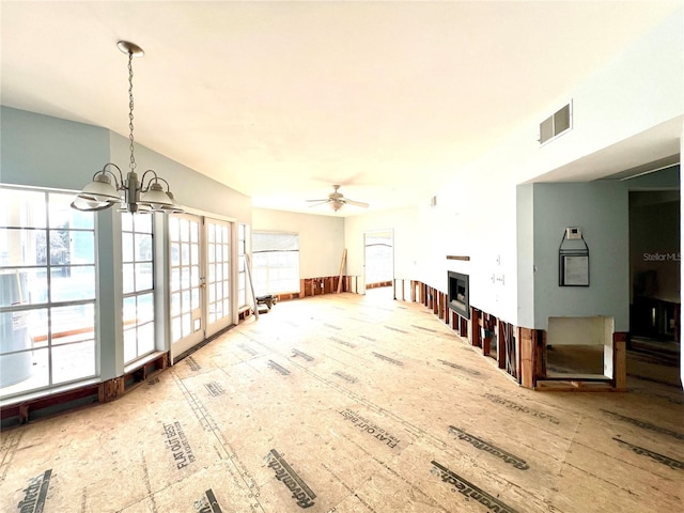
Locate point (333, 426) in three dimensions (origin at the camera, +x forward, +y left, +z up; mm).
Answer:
(2275, 68, -1438)

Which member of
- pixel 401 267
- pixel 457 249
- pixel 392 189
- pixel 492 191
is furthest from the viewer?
pixel 401 267

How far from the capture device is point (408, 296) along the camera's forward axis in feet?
25.7

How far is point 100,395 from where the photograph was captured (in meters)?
2.68

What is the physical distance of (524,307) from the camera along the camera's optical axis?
9.50 ft

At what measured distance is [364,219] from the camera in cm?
886

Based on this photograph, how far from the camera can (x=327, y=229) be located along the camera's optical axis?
916cm

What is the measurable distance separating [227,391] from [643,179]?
527 centimetres

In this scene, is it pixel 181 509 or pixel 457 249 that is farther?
pixel 457 249

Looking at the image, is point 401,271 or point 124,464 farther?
point 401,271

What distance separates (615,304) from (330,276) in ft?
24.1

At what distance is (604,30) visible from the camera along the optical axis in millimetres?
1520

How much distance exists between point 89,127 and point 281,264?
5.75 meters

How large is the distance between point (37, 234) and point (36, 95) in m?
1.19

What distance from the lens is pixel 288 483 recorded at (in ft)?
5.67

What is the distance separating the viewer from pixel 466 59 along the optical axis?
171 cm

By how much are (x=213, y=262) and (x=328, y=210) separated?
4.01m

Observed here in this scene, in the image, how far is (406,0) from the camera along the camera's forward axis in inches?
51.6

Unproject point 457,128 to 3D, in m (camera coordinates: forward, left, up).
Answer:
(2.71, -1.17, 1.28)

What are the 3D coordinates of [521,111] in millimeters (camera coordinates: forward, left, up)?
(2393, -1588, 1284)

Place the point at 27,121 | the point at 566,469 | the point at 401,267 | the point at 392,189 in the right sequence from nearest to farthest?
the point at 566,469, the point at 27,121, the point at 392,189, the point at 401,267

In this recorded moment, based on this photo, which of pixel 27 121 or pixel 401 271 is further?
pixel 401 271

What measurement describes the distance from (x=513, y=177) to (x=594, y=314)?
1.66 metres
